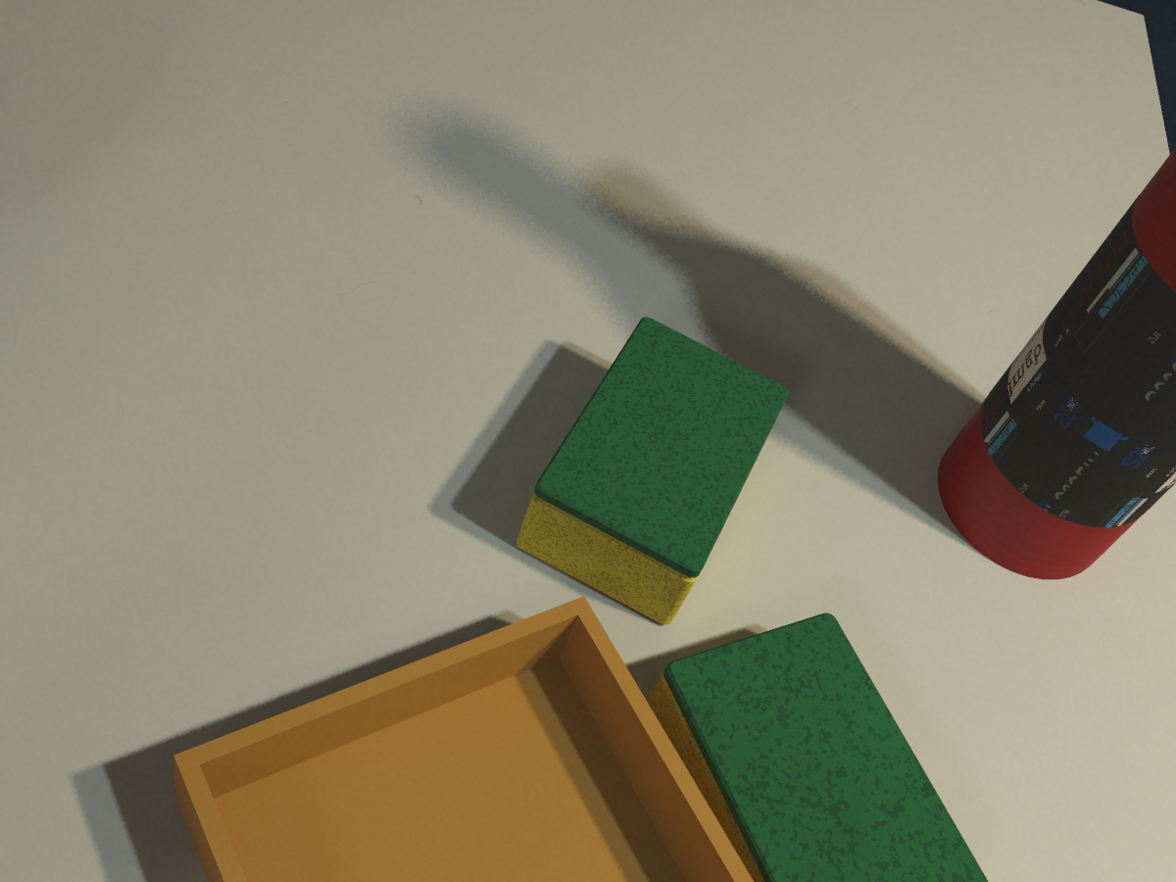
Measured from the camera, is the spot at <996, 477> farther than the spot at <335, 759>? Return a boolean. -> true
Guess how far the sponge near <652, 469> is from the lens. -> approx. 18.4 inches
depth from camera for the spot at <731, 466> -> approx. 18.8 inches
